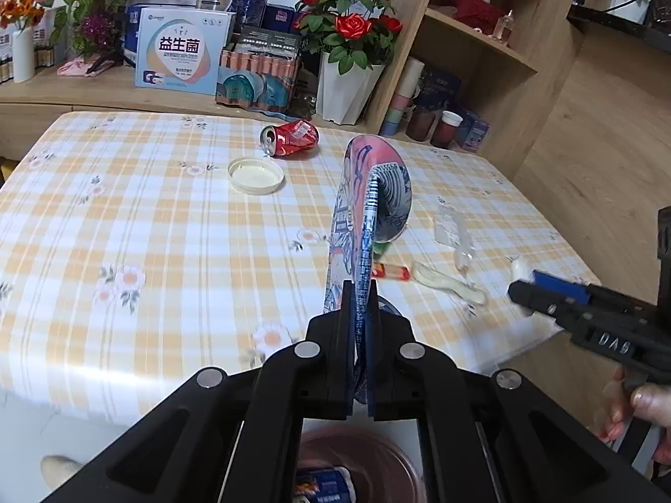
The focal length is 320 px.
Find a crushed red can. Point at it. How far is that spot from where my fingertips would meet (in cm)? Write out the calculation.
Where the fingertips would meet: at (356, 289), depth ≈ 13.1 cm
Crushed red can: at (298, 135), depth ≈ 58.2 cm
Ahead = object depth - fingertip depth = 58.2 - 13.1 = 45.1 cm
Right of the fingertips ≈ -11.2 cm
Down from the fingertips ≈ -17.0 cm
Total distance = √(ahead² + right² + down²) = √(45.1² + (-11.2)² + (-17.0)²) = 49.5 cm
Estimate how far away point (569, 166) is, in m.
0.783
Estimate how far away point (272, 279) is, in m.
0.349
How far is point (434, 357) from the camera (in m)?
0.071
